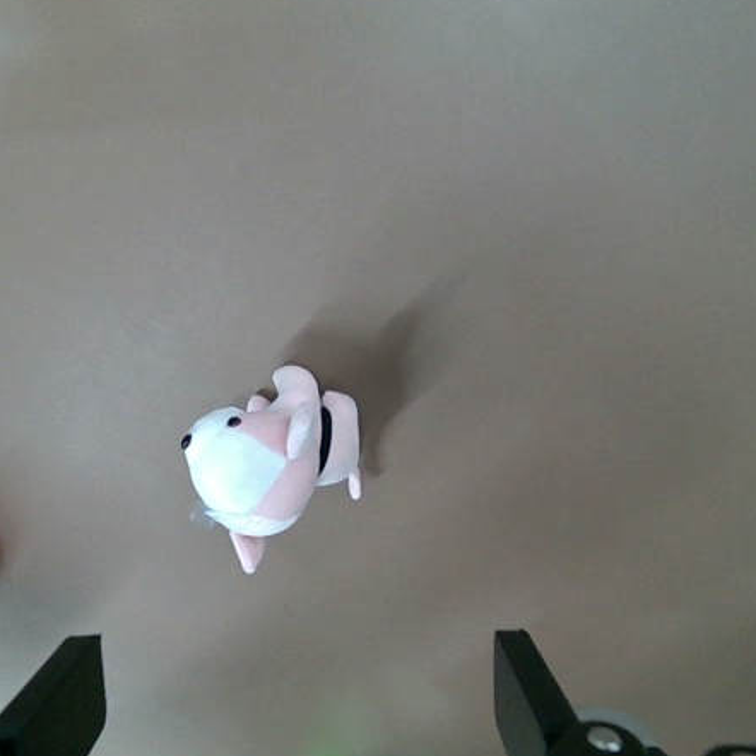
Need the left-right offset of the small pale pink-and-white puppy plush at pixel (257,462) wrt the fingertips. Round it. Reply in plain English.
Answer:
The lateral move that lines the hand up with the small pale pink-and-white puppy plush at pixel (257,462) is 5 cm left.
What is the depth value of the small pale pink-and-white puppy plush at pixel (257,462)? Round it. Reply in plain English.
Answer:
The picture puts the small pale pink-and-white puppy plush at pixel (257,462) at a depth of 52 cm.
